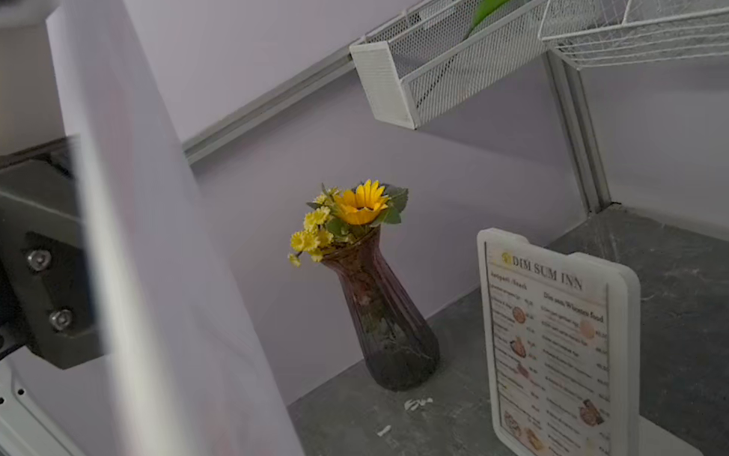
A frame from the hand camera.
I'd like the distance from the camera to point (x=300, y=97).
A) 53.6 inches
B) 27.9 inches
B) 27.9 inches
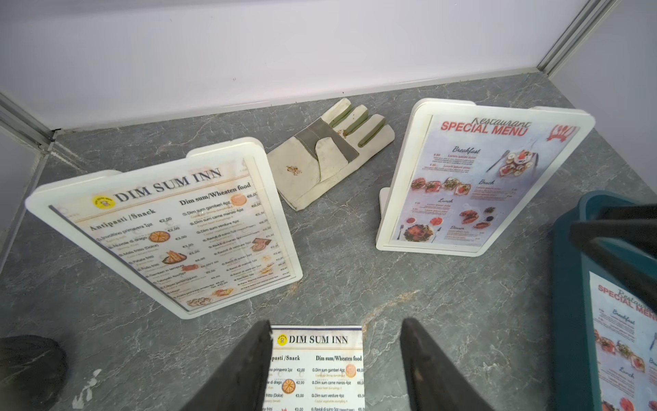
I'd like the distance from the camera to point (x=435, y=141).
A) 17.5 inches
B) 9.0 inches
B) 9.0 inches
